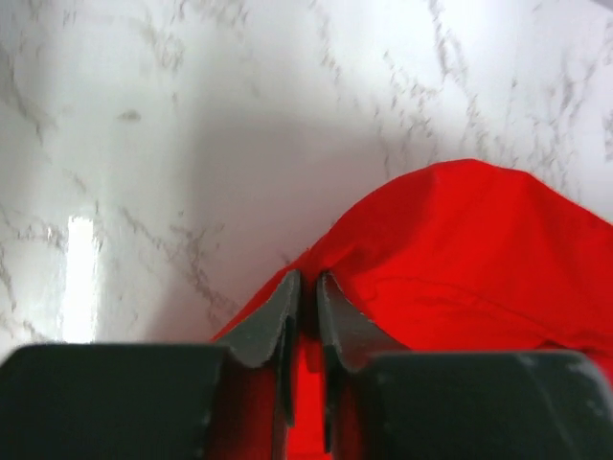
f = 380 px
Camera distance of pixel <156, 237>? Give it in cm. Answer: Estimated at 22.9 cm.
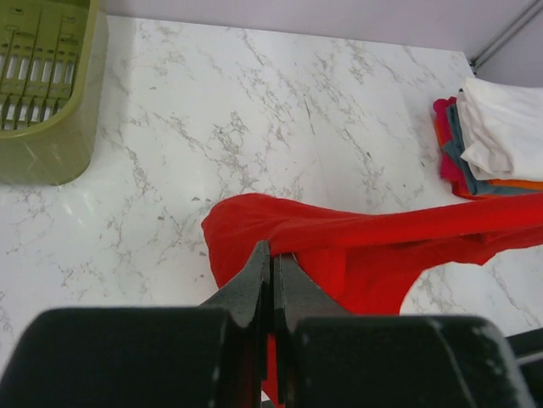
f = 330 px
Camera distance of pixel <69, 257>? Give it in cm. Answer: Estimated at 45.9 cm.
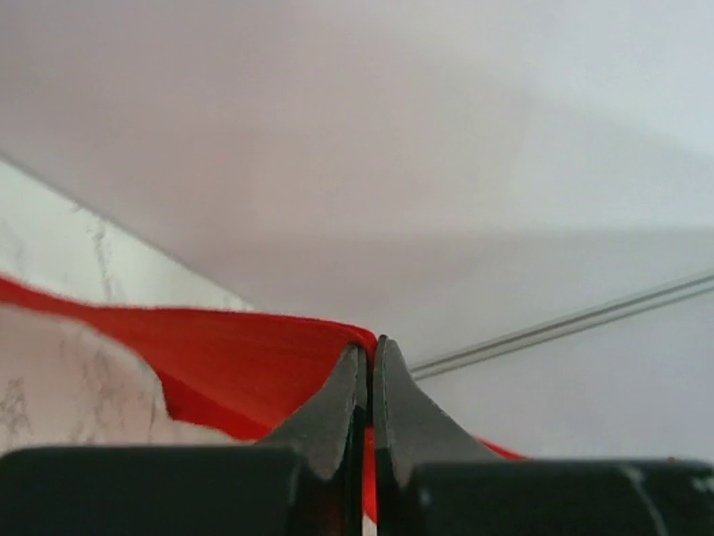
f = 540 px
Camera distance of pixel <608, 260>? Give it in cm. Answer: Estimated at 83.4 cm.
